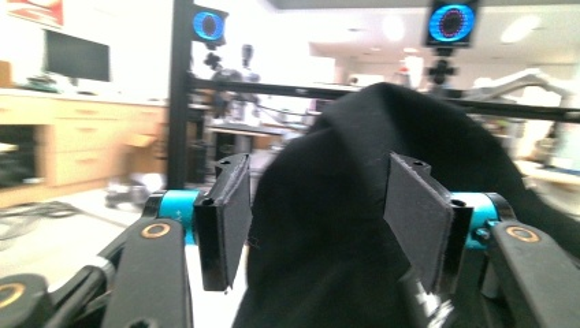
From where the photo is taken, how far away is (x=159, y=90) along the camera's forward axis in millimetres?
3815

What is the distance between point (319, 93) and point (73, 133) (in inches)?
95.03

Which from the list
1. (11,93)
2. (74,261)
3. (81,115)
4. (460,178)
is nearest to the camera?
(460,178)

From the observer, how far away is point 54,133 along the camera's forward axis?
94.38 inches

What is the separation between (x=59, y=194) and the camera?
248.6 centimetres

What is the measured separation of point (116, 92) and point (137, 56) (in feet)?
1.69

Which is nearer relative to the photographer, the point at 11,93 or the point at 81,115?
the point at 11,93

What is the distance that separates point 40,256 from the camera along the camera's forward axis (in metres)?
1.63

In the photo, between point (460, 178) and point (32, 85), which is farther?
point (32, 85)

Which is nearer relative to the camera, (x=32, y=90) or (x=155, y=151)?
(x=32, y=90)

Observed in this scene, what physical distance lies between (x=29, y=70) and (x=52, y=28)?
52.7 cm

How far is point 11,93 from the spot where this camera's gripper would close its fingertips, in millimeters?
2837

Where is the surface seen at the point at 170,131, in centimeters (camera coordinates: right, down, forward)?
(-53.8, -14.4, 133.0)

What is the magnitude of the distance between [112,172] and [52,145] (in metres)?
0.60

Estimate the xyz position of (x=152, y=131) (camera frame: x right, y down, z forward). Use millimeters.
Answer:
(-1532, -358, 3294)

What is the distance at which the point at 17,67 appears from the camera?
220.6 cm

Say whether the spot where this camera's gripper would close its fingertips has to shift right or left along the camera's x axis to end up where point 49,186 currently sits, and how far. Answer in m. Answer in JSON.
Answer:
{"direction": "left", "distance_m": 1.986}

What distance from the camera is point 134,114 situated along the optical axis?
3.06 meters

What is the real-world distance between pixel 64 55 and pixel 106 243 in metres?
2.03

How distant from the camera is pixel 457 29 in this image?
2.609 feet

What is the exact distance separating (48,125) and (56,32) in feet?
3.26

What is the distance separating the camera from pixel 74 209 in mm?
2269

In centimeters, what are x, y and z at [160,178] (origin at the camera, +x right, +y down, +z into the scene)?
(-107.1, 11.9, 245.1)

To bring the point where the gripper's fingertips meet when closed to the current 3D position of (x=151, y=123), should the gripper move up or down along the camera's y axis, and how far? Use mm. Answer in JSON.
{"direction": "up", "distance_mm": 453}

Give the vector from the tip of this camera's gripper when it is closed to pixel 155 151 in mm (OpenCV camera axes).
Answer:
(-1330, -135, 2784)

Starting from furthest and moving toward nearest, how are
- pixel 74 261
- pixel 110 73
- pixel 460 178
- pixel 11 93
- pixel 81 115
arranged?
pixel 110 73 → pixel 81 115 → pixel 11 93 → pixel 74 261 → pixel 460 178

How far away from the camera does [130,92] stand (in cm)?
345.6
